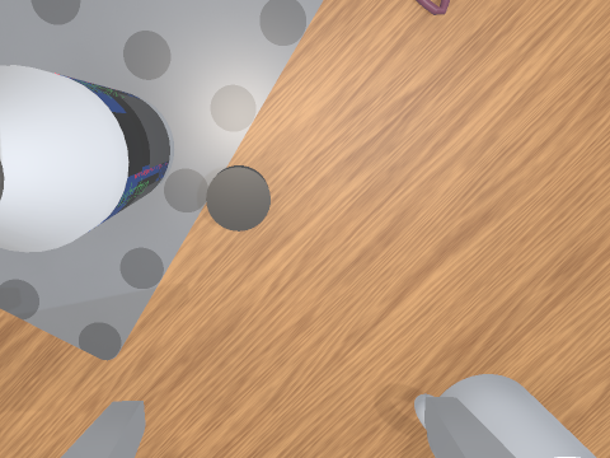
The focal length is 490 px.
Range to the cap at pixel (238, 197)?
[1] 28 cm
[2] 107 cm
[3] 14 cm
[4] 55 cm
[1] 28 cm
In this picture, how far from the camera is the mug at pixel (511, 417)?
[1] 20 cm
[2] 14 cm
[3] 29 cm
[3] 29 cm
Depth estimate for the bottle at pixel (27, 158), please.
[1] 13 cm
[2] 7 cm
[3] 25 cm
[1] 13 cm
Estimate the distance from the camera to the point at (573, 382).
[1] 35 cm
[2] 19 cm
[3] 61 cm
[1] 35 cm
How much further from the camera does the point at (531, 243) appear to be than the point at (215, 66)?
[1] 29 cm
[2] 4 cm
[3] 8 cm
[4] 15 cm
[2] 4 cm
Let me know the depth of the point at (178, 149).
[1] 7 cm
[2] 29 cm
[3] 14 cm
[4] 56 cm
[2] 29 cm
